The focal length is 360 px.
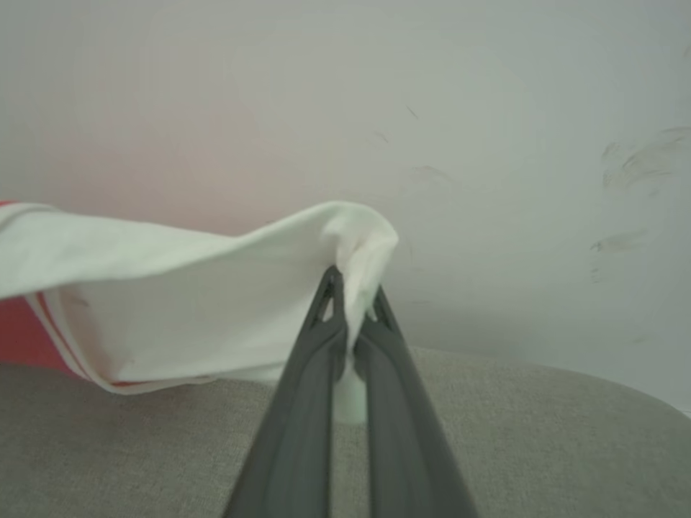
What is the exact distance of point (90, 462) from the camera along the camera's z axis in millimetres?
180

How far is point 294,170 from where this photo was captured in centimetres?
34.1

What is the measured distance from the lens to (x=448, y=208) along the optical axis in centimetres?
35.3

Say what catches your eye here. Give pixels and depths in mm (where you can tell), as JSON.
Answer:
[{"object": "pale scuffed wall", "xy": [534, 143], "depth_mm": 305}, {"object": "garment", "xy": [175, 288]}]

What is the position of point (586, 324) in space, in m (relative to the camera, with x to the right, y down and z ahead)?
(0.305, 0.082, 0.437)

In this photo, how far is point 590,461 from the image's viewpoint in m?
0.223

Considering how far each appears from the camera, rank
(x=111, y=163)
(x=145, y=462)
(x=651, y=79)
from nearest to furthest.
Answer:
(x=145, y=462), (x=651, y=79), (x=111, y=163)

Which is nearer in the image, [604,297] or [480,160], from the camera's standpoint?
[480,160]

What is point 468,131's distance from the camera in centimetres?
30.4

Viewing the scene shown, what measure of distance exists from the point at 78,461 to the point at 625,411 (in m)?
0.368

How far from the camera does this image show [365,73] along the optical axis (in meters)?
0.282

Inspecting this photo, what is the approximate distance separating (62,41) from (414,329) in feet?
1.534

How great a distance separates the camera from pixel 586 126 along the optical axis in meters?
0.292

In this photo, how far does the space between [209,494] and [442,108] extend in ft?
1.028

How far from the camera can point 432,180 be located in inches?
13.24

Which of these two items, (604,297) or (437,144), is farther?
(604,297)

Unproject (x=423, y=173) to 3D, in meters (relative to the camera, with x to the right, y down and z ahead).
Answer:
(0.074, -0.082, 0.332)

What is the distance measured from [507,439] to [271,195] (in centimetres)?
29.0
